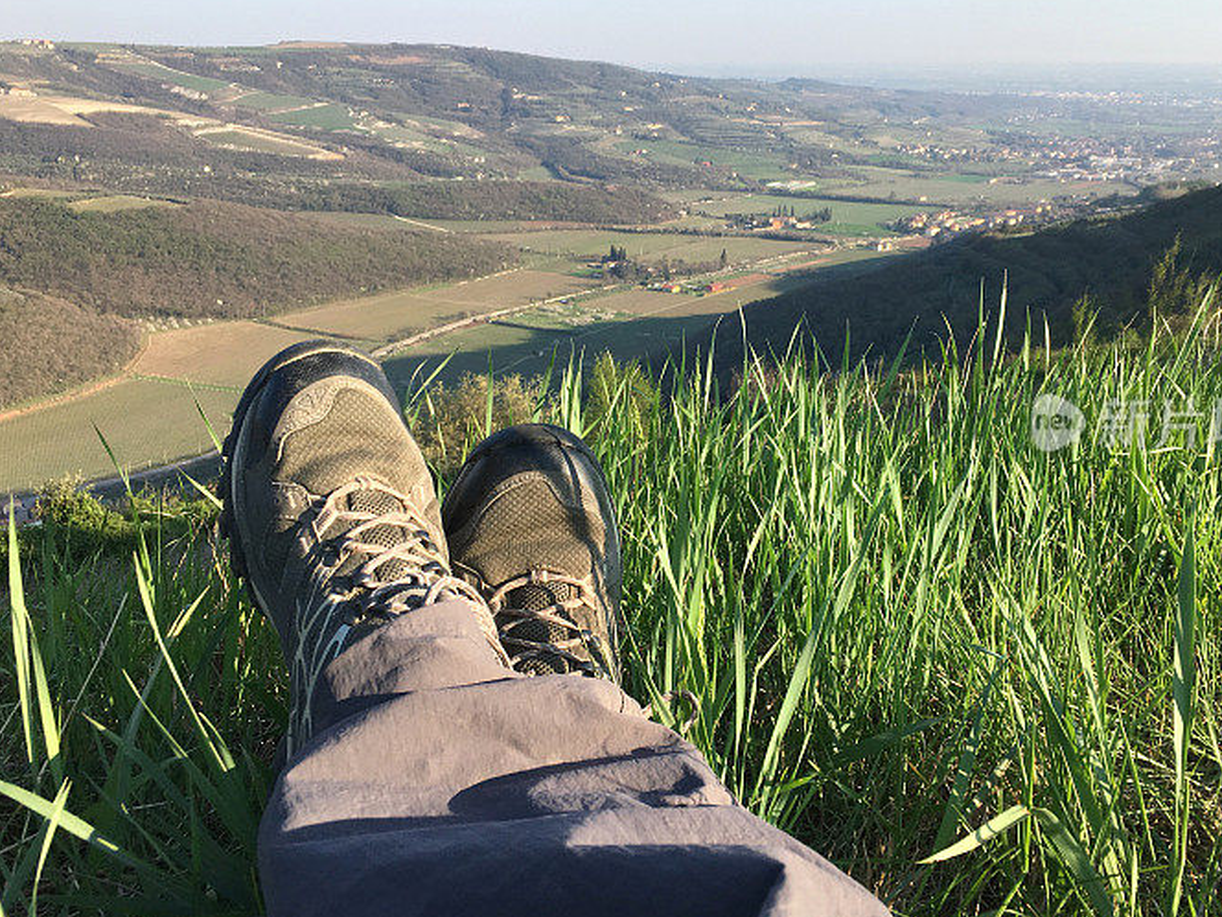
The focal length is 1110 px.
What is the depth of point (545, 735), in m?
0.420
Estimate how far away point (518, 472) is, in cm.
68.6
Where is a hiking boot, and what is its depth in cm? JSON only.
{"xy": [332, 510], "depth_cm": 62.6}
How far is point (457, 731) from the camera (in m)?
0.416
